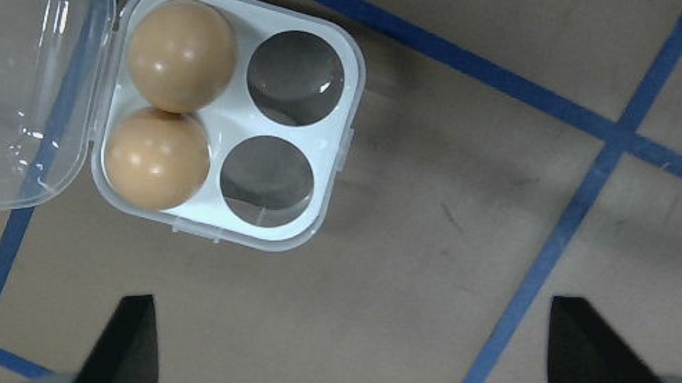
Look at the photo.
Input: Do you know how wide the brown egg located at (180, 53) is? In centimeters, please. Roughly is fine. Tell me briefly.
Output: Maybe 4cm.
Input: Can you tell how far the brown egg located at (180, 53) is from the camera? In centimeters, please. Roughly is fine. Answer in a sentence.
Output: It's 24cm away.
